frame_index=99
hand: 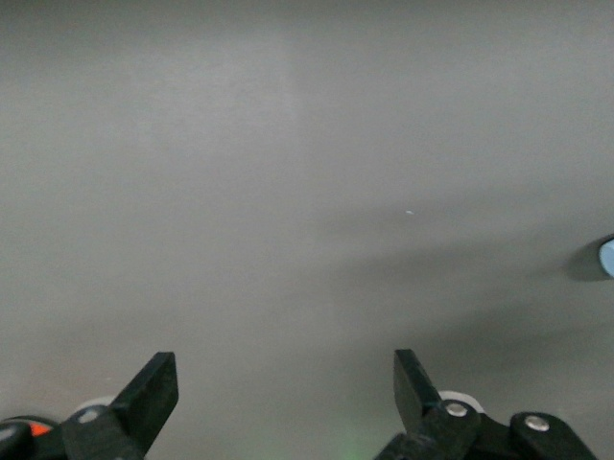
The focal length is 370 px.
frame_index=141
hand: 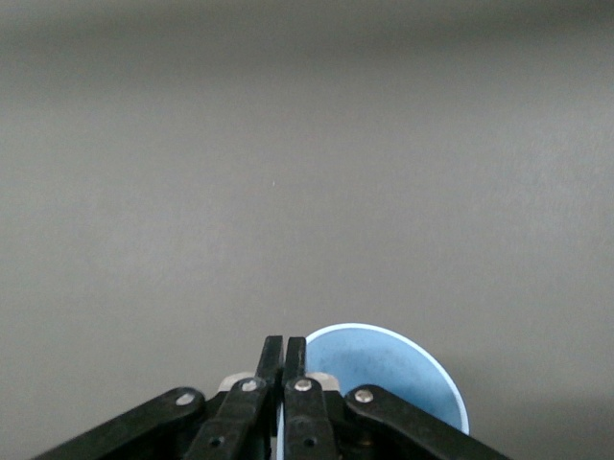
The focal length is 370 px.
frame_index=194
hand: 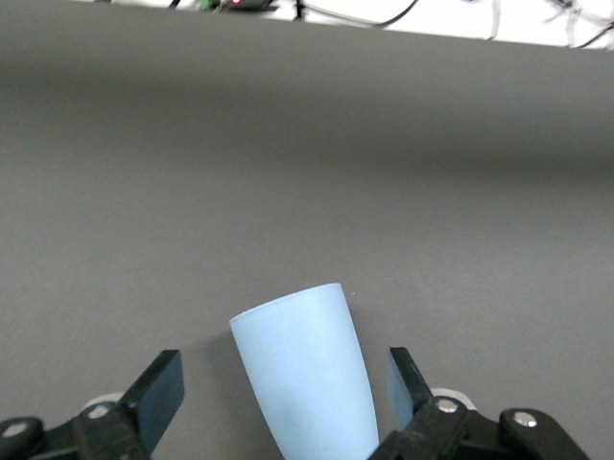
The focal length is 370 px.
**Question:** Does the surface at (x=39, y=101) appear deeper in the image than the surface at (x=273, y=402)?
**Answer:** yes

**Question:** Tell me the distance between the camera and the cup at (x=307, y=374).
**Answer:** 8.1 inches

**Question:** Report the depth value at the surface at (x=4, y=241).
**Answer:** 11.1 inches

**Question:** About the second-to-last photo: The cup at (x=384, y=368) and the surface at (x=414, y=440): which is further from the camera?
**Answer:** the cup at (x=384, y=368)

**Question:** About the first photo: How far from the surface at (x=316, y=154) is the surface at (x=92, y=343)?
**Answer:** 18.3 inches

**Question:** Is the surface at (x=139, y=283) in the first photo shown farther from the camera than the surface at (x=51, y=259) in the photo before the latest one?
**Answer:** yes

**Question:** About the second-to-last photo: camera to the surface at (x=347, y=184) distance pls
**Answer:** 13.3 inches

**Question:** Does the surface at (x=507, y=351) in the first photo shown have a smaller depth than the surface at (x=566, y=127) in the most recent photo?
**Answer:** no

